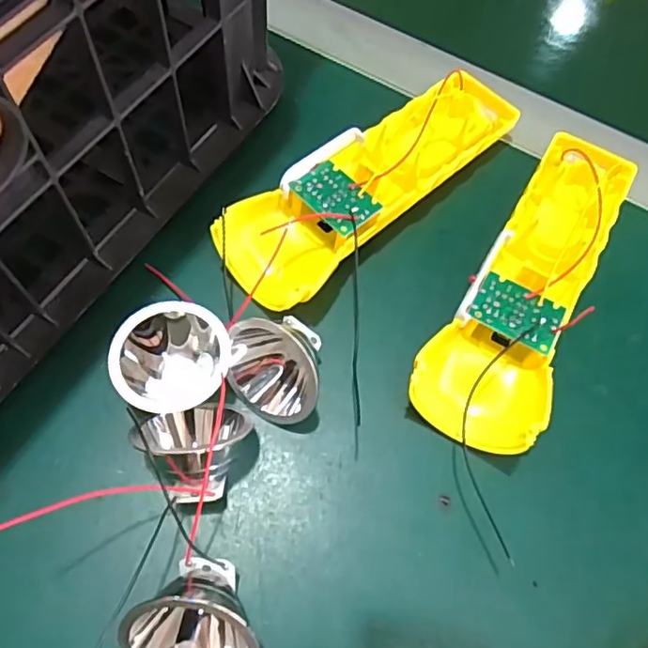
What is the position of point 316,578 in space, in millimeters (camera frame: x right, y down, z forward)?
(-3, 95, 218)

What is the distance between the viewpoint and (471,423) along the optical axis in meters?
0.234

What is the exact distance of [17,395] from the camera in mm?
233

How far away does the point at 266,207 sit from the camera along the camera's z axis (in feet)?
0.855

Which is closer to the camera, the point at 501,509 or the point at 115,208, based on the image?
the point at 501,509

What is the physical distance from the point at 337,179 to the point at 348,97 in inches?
3.42

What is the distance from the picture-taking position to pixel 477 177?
0.301m

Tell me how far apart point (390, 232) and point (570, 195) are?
0.089 metres

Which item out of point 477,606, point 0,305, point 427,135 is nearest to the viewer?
point 477,606

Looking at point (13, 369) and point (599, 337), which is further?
point (599, 337)

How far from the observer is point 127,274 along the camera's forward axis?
0.258 metres

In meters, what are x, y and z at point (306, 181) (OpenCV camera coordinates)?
(-0.008, -0.063, 0.258)

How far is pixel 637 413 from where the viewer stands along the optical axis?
0.822 ft

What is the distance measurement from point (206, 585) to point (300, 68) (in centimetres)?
25.9

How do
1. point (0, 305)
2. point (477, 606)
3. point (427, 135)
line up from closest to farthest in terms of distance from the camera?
point (477, 606), point (0, 305), point (427, 135)

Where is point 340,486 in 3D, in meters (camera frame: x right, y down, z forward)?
(0.007, 0.065, 0.232)

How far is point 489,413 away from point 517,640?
82mm

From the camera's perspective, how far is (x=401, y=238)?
281 millimetres

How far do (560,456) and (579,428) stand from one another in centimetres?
1.6

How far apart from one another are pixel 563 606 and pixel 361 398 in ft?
0.355

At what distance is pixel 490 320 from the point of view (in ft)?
0.773

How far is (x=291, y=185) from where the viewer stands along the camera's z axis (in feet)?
0.841

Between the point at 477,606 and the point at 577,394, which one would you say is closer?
the point at 477,606
